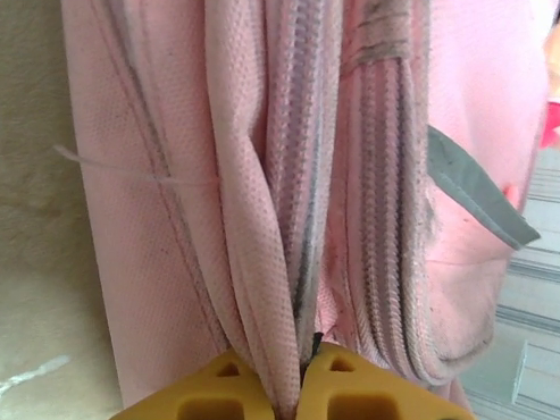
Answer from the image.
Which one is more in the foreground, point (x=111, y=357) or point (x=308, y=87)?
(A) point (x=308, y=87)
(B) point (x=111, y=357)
(A) point (x=308, y=87)
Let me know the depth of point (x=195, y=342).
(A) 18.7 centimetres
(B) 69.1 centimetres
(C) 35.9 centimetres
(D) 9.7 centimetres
(D) 9.7 centimetres
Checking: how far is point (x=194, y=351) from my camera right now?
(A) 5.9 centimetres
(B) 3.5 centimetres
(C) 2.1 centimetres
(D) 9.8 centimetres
(D) 9.8 centimetres
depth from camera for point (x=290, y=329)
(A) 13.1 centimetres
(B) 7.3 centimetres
(B) 7.3 centimetres
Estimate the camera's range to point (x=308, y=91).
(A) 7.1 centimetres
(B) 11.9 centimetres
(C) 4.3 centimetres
(A) 7.1 centimetres
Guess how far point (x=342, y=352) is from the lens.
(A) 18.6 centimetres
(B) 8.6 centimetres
(B) 8.6 centimetres
